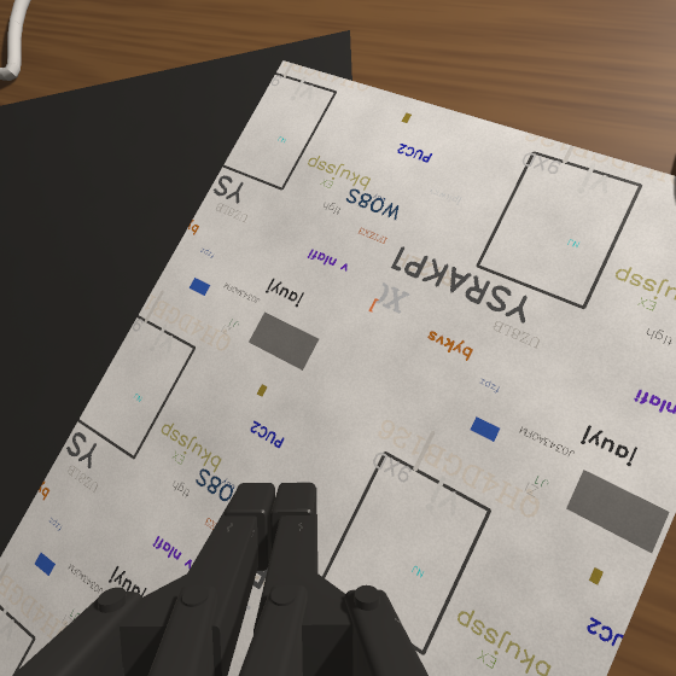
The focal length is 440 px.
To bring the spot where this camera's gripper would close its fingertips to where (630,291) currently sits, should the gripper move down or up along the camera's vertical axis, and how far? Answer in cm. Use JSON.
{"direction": "up", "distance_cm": 6.7}

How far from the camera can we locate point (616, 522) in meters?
0.139

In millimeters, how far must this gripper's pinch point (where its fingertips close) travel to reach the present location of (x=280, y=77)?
187

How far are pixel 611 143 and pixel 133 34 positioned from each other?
9.33 inches

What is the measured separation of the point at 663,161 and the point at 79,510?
0.866 ft

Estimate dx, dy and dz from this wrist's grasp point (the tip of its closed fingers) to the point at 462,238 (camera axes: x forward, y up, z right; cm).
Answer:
(4.1, 8.9, 6.6)

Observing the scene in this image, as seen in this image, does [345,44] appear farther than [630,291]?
Yes

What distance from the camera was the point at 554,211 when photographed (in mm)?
164

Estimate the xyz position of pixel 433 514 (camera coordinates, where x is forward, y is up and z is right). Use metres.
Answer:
(0.151, -0.061, 0.033)

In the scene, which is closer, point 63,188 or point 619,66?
point 619,66

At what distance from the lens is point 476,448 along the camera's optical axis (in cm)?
15.2

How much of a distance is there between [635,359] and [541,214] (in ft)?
0.201

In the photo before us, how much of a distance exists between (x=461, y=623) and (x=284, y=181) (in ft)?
0.592

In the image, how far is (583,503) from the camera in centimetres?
14.2

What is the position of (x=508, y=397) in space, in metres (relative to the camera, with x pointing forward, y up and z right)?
(0.153, -0.021, 0.060)

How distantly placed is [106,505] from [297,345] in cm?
10.1

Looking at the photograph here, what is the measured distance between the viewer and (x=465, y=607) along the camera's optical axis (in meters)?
0.143

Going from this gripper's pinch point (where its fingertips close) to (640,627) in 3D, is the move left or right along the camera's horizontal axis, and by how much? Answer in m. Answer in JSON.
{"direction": "right", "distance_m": 0.110}

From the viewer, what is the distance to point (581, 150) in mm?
166

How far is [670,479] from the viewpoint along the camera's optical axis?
0.138 meters

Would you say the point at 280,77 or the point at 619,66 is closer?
the point at 619,66

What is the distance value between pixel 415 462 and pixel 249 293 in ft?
0.311

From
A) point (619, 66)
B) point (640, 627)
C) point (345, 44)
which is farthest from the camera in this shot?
point (345, 44)

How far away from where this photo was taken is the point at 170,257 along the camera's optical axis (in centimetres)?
19.5

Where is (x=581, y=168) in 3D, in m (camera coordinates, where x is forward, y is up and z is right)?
(0.165, 0.064, 0.092)

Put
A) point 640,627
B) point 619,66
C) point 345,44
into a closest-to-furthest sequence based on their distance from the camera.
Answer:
point 640,627 → point 619,66 → point 345,44

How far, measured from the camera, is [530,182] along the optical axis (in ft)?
0.550
